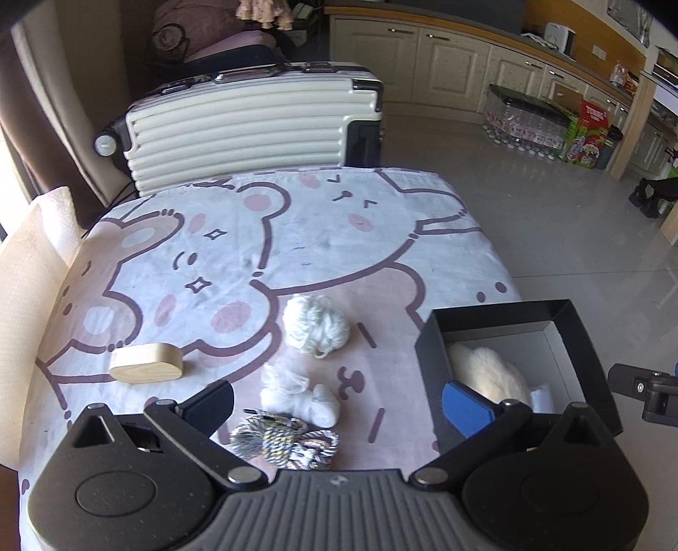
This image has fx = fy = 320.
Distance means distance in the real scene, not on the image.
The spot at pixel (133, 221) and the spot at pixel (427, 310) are 512 millimetres apart.
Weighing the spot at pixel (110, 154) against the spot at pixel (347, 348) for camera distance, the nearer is the spot at pixel (347, 348).
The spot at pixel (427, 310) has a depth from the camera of 369 millimetres.
